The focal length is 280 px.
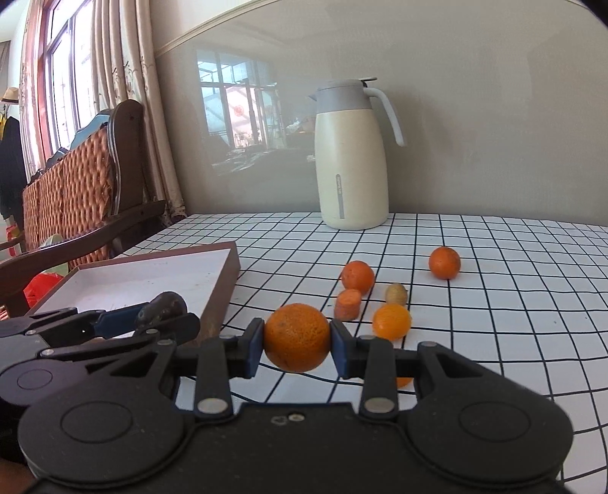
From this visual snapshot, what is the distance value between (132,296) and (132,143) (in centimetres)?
54.1

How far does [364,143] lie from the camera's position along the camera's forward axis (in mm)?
438

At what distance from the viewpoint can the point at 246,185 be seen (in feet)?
2.353

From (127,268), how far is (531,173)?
0.789 metres

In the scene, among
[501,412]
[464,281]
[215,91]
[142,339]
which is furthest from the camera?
[215,91]

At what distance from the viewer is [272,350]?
12.3 cm

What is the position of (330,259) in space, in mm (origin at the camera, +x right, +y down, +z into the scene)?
(49, 2, 415)

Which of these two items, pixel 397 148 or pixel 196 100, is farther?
pixel 196 100

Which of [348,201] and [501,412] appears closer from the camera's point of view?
[501,412]

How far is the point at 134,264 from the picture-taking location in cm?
41.4

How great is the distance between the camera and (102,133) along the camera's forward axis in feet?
2.102

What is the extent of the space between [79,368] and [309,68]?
64.6 cm

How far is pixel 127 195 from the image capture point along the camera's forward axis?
0.689 m

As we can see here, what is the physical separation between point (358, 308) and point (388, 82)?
0.467m

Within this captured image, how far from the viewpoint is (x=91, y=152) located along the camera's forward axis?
0.677m

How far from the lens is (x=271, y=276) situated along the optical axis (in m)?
0.394

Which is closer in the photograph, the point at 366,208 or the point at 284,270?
the point at 284,270

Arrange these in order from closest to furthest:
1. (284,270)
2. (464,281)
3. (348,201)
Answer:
(464,281) < (284,270) < (348,201)

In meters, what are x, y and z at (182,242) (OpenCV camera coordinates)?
(-0.250, -0.036, 0.583)

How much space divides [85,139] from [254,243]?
2.697 feet

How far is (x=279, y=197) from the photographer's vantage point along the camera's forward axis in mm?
691

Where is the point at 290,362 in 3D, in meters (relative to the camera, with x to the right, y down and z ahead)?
(-0.003, 0.046, 0.120)

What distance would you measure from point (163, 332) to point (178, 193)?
2.430 feet
